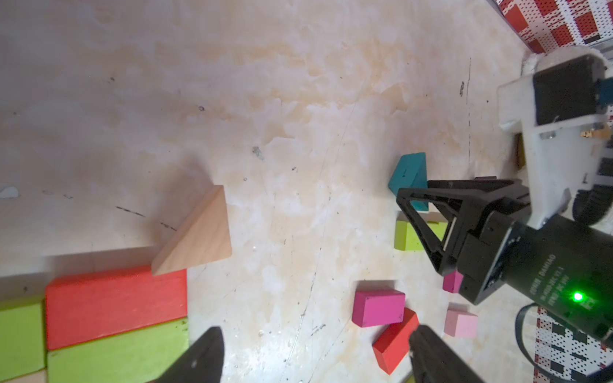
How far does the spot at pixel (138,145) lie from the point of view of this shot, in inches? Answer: Looks like 6.0 in.
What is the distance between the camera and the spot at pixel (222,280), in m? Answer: Its depth is about 0.175 m.
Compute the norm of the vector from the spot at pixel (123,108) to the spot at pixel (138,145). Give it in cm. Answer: About 2.0 cm.
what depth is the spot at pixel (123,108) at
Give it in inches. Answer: Looks like 5.8 in.
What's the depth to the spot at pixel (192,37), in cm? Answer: Somewhere near 16.6 cm.
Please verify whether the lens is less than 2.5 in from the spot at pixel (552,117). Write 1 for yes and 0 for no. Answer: 0
